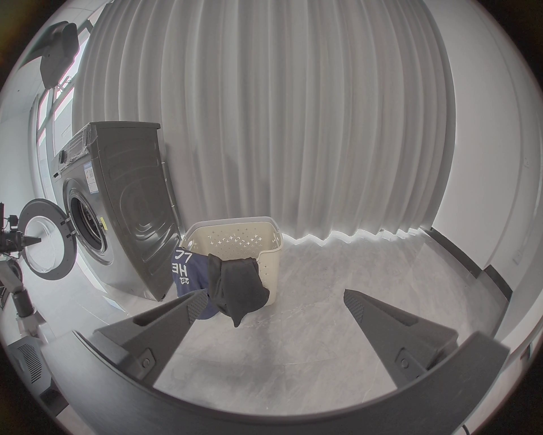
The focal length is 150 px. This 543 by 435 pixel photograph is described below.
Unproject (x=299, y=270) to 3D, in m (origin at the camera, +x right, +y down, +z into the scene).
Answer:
(0.166, 0.317, 0.837)

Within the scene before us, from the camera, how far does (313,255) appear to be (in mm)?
957

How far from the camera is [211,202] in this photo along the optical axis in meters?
0.933

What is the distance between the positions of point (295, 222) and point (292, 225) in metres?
0.032

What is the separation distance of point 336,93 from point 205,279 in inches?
42.91

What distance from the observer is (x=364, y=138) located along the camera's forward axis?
76.8cm

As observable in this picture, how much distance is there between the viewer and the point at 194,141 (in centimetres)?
77.9

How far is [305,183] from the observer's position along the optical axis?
2.913 feet

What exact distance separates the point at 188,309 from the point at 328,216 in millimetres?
1010

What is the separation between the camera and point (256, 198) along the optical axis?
947 millimetres

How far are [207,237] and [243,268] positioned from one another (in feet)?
1.024

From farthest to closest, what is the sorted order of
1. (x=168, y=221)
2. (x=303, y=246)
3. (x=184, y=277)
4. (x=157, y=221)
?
1. (x=303, y=246)
2. (x=168, y=221)
3. (x=157, y=221)
4. (x=184, y=277)

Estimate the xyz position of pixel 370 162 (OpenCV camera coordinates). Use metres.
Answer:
(0.634, -0.353, 0.804)

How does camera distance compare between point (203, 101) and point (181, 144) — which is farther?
point (181, 144)

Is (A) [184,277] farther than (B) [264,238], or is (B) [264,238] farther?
(B) [264,238]

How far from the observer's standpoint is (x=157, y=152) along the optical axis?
0.590 meters

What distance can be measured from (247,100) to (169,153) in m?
0.561

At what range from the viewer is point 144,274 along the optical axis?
1.671 ft

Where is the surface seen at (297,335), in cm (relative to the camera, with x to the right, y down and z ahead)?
(10.6, 48.9, 49.9)

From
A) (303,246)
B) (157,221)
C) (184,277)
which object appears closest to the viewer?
(184,277)

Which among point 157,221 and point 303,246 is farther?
point 303,246

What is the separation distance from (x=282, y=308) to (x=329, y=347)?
268mm

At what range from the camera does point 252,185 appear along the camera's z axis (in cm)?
90.8
